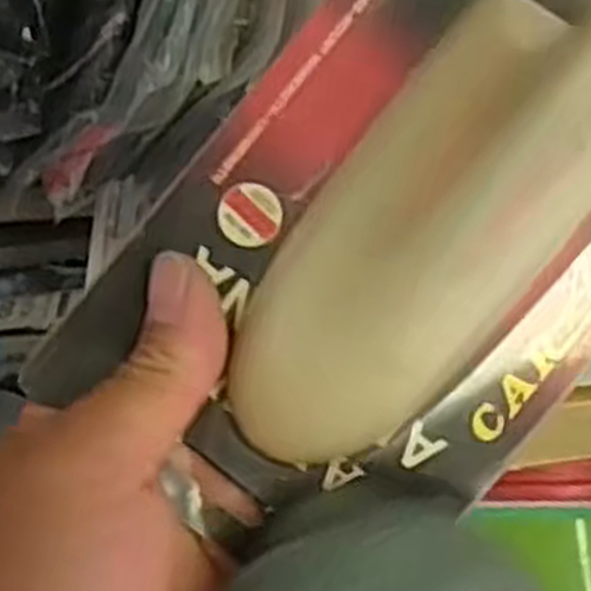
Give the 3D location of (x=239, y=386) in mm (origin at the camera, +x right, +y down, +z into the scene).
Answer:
(-14, 23, 271)

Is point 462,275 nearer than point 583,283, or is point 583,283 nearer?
point 462,275

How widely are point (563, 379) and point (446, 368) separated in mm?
36

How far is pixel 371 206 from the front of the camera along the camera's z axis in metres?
0.252

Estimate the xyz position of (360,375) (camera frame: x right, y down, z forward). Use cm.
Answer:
(1.5, 1.9, 25.7)

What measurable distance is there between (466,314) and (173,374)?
72 mm

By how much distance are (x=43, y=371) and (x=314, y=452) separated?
71 mm

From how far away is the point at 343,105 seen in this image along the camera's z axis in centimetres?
28.0

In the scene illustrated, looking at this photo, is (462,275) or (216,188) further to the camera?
(216,188)

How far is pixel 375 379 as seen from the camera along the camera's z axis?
0.850 feet

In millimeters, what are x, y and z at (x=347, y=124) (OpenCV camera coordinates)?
(14, -44, 280)

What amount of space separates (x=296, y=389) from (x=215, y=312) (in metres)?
0.027

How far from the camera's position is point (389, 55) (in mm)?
280

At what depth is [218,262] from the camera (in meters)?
0.276

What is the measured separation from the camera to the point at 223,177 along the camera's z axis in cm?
27.7

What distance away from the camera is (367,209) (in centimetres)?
25.3

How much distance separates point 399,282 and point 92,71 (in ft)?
1.497

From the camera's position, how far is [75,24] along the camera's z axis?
720 mm

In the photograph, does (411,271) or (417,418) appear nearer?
(411,271)

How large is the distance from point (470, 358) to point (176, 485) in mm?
81

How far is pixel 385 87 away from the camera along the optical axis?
281mm
